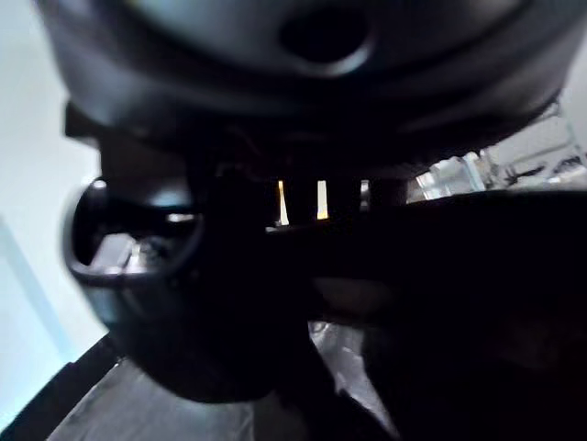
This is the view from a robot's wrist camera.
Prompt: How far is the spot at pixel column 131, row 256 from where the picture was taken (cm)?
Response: 6.5

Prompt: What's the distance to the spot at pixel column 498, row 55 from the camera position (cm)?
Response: 6.1

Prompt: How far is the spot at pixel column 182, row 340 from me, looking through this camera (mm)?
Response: 66

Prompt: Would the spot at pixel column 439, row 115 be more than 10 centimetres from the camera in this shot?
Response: Nope.

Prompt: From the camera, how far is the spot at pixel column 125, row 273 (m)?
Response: 0.058

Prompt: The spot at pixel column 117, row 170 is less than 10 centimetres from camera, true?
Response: Yep.

